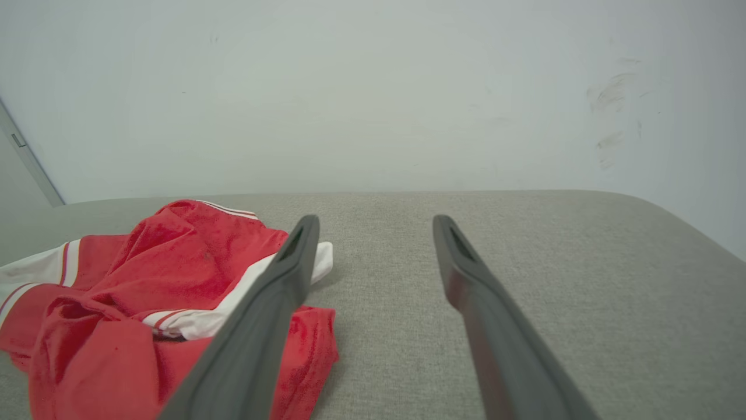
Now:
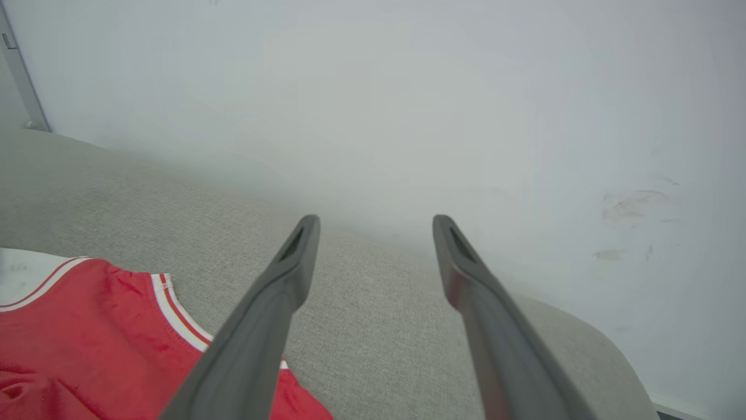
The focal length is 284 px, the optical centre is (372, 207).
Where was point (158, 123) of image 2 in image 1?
[183, 165]
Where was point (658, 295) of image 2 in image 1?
[660, 162]
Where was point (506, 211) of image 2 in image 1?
[511, 134]
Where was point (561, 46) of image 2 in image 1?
out of view
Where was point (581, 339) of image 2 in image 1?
[613, 199]
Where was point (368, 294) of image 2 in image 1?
[435, 212]
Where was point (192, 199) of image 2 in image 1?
[253, 200]
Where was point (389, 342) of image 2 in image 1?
[470, 231]
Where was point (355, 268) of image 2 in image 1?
[414, 202]
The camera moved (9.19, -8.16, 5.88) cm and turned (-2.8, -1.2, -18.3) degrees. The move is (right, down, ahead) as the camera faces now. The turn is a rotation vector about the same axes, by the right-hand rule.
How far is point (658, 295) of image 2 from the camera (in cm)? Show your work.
In image 1: (660, 162)
Lens distortion: too large to triangulate
Depth ≈ 47.1 cm
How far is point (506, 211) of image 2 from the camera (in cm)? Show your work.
In image 1: (511, 134)
Lens distortion: small
Without the rotation = (511, 134) rotated by (2.8, 1.2, 18.3) degrees = (538, 168)
Parallax in y = 168 - 211 = -43 px
Pixels from centre = 168 - 207 = -39 px
Depth = (focal length × move down - pixels from centre × move ahead) / parallax = (284 × (-8.16) - (-39) × 5.88) / (-43) = (-2317.44 - (-229.32)) / (-43) = -2088.12 / (-43) = 48.6 cm
